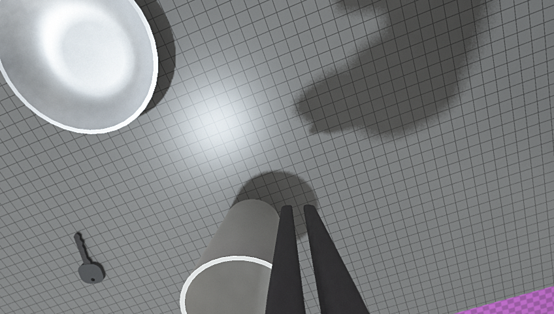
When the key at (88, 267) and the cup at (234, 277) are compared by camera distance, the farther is the key.
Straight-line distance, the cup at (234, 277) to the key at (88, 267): 154 mm.
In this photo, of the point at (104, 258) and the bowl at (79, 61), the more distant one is the point at (104, 258).
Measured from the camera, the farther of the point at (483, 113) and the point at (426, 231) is the point at (426, 231).
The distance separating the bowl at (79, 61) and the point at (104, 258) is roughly 182 mm.
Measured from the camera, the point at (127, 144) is 235 mm away.
